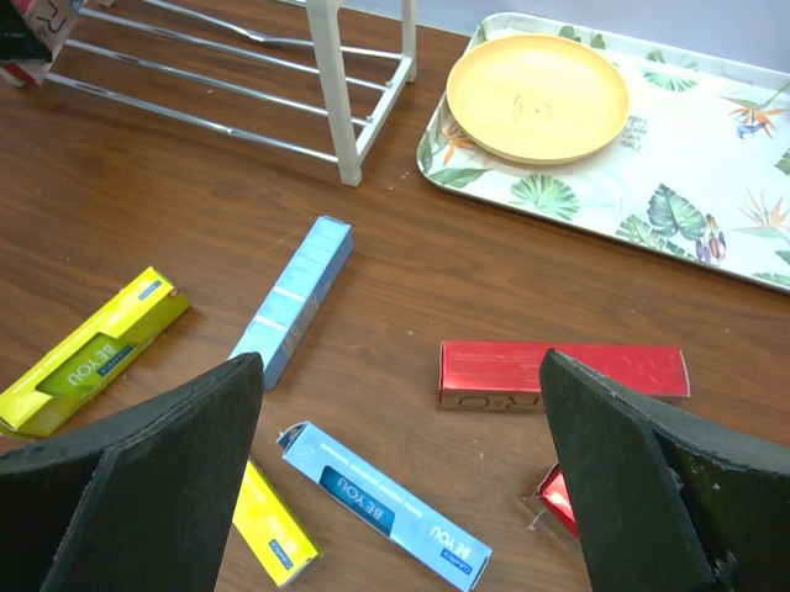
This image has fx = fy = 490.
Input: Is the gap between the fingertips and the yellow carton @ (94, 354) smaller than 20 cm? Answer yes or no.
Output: No.
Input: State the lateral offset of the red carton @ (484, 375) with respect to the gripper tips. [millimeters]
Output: 62 mm right.
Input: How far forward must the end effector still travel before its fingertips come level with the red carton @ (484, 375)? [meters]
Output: Approx. 0.113 m.
